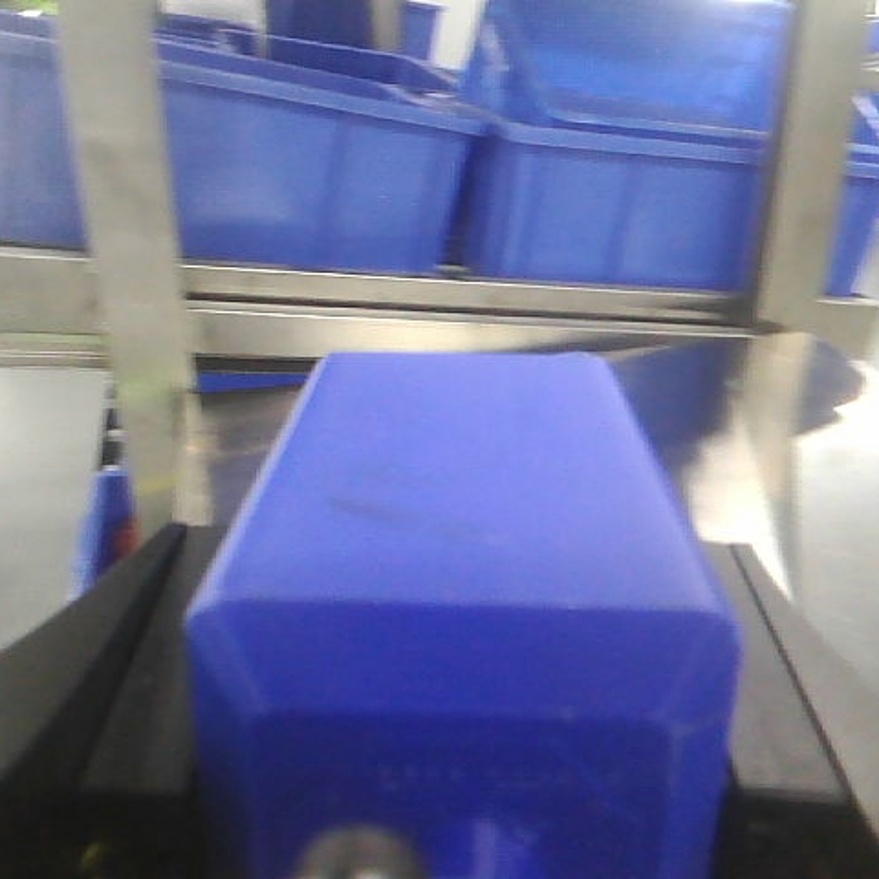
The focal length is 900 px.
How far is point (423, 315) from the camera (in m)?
0.829
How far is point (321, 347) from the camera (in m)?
0.777
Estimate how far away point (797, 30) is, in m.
0.792
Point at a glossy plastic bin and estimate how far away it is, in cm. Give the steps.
Position in the image: (460, 627)
Edges: (189, 616), (731, 616)
Size in the image = 731 - 189 = 542 px
Real size ≈ 4.1 cm
Depth = focal length * real size / size in the image = 900 * 4.1 / 542 = 6.8 cm
